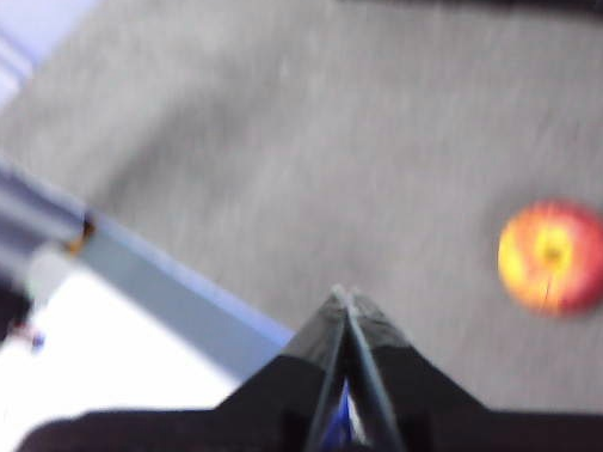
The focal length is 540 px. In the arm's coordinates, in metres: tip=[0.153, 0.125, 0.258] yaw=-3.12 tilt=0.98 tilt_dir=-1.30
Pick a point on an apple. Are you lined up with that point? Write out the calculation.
Apple: at (555, 256)
Going straight down, the gripper lands at: (485, 450)
Offset right in the image: about 0.062 m
Offset up in the image: about 0.096 m
Image right, in the arm's axes = (cos(yaw), sin(yaw)) = (cos(-3.12), sin(-3.12)) = (-1.000, -0.022)
Image up, in the arm's axes = (-sin(yaw), cos(yaw)) = (0.022, -1.000)
Move = offset right * image right + offset up * image up = 0.062 * (-1.000, -0.022) + 0.096 * (0.022, -1.000) = (-0.060, -0.097) m
Goal = tip + move = (0.153, 0.125) + (-0.060, -0.097) = (0.093, 0.028) m
Length of the move = sqrt((-0.060)^2 + (-0.097)^2) = 0.114 m
Lined up (within 0.02 m)? 0.114 >= 0.02, so no
